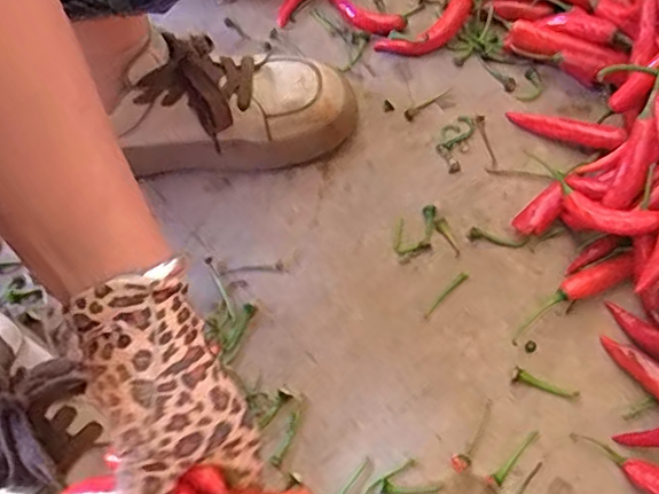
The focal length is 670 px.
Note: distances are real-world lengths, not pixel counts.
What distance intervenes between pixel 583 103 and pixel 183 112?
1.084ft

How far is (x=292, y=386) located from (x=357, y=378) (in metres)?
0.05

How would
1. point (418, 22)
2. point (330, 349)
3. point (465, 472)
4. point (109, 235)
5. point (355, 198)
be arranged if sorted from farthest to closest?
point (418, 22) > point (355, 198) > point (330, 349) > point (465, 472) > point (109, 235)

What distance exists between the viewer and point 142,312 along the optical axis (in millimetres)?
321

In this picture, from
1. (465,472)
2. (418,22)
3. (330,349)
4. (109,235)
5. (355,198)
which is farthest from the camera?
(418,22)

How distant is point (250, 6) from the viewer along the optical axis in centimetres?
65.8

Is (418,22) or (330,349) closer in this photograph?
(330,349)

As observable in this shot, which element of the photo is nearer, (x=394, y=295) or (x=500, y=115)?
(x=394, y=295)

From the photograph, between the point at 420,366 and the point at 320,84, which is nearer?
the point at 420,366

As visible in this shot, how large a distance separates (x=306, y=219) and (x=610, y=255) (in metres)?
0.24

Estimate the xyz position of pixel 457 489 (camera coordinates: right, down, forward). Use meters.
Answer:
(0.085, 0.161, 0.440)

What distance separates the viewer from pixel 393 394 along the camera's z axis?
0.48 metres

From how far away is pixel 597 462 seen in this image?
0.43m

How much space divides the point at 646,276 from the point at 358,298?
21.0 centimetres

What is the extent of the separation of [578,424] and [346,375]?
165 mm

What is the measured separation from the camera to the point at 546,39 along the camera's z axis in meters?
0.54

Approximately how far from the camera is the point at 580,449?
1.421 feet

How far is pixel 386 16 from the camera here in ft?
2.02

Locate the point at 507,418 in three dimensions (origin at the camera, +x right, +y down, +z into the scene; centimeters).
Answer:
(12.2, 11.8, 45.2)

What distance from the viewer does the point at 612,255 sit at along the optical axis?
1.573ft

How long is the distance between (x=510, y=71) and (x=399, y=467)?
346 millimetres

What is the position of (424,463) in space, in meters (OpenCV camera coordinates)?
(0.065, 0.146, 0.453)

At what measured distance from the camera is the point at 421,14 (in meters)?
0.62
